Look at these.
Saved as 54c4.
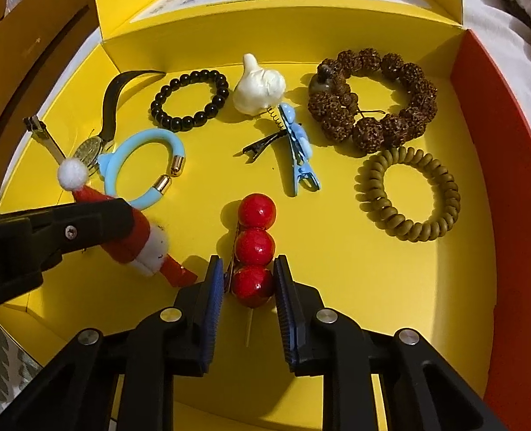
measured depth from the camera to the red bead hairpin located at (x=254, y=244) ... 12.3 cm
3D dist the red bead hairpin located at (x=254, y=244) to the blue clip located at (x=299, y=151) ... 5.9 cm
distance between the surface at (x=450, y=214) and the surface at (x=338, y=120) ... 8.1 cm
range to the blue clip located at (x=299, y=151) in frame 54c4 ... 14.7 cm
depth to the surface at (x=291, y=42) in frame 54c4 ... 18.5 cm
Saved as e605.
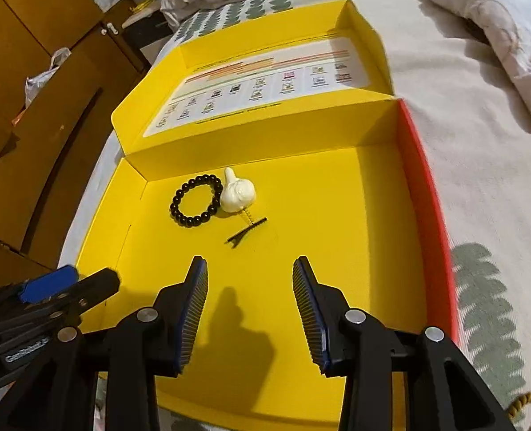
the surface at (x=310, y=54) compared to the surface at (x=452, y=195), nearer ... The surface at (x=452, y=195)
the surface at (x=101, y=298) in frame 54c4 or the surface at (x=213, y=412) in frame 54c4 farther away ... The surface at (x=101, y=298) in frame 54c4
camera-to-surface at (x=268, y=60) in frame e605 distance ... 35.3 cm
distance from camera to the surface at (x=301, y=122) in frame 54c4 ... 17.0 cm
